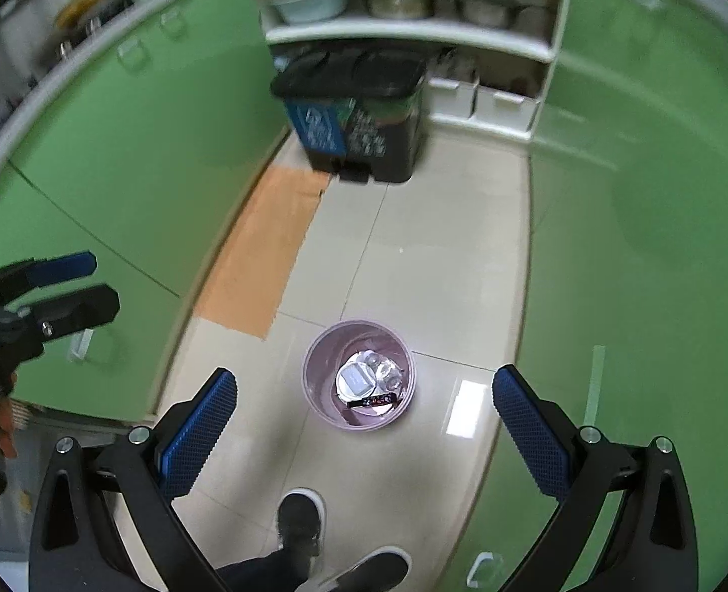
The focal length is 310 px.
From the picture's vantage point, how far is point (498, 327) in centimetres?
74.5

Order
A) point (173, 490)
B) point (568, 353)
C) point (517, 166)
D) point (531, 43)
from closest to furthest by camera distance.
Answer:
point (173, 490)
point (568, 353)
point (531, 43)
point (517, 166)

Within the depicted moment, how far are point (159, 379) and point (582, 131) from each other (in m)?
1.245

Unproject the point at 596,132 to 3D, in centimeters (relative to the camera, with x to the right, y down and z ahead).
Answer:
(39.2, -26.7, 35.2)

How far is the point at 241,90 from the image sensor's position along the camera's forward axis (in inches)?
30.04

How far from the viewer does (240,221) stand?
98.2 centimetres

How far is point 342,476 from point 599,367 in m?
0.613

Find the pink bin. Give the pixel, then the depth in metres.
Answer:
[319, 361], 0.624 metres

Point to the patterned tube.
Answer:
(374, 402)

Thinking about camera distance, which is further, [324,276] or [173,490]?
[324,276]

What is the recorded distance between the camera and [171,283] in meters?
0.762

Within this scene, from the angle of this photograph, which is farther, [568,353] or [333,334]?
[333,334]

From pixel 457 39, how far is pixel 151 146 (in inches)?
34.50

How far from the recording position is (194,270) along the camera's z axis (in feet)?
2.779

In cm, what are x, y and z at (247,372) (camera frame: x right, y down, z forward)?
(-31.9, 21.2, 78.9)

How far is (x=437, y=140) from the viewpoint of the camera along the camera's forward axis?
1005mm

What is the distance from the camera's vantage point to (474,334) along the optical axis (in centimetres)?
74.6

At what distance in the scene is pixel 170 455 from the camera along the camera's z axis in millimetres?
61

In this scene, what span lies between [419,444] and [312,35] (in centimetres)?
123.9
